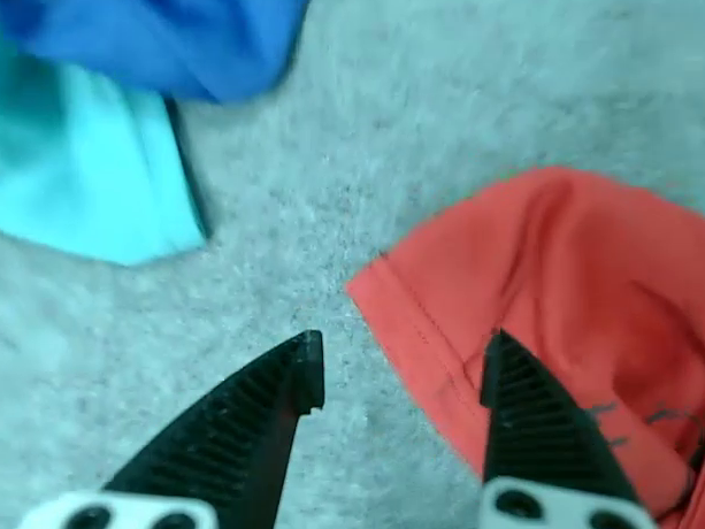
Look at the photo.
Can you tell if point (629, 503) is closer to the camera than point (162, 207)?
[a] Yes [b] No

a

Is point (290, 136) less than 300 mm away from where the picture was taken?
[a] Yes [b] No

a

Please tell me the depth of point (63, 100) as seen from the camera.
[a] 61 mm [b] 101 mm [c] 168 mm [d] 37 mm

c

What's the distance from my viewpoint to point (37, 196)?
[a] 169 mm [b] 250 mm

a

